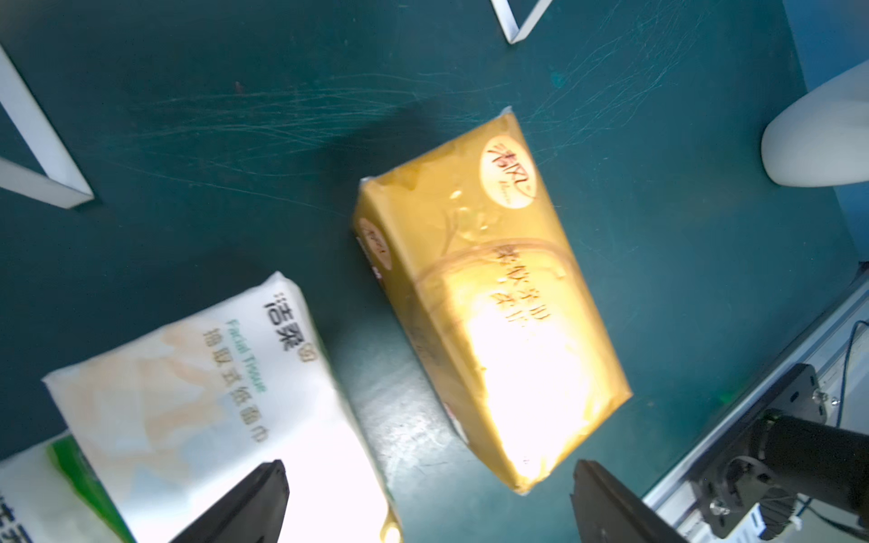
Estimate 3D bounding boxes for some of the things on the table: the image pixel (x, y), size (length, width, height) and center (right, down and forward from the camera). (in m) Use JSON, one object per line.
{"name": "gold tissue pack", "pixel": [465, 239], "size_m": [0.150, 0.085, 0.069], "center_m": [0.025, 0.017, 0.174]}

